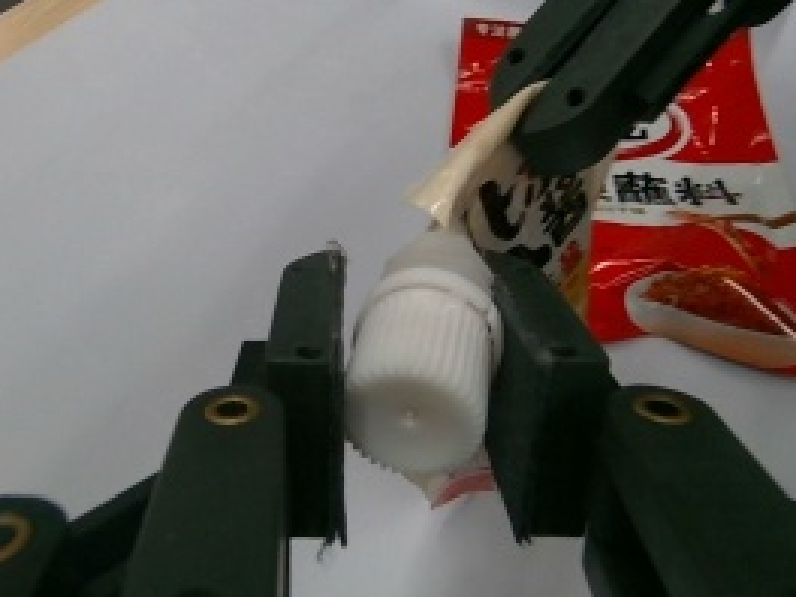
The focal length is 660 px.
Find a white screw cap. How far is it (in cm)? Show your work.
Pixel: (429, 324)
Edge pixels: (357, 338), (493, 364)
Apparent size = sqrt((493 - 357)^2 + (364 - 338)^2) = 138 px
Actual size ≈ 1.8 cm
Depth = focal length * actual size / apparent size = 660 * 1.8 / 138 = 8.6 cm
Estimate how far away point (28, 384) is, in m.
0.265
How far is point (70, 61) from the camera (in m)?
0.410
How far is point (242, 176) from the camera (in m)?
0.337
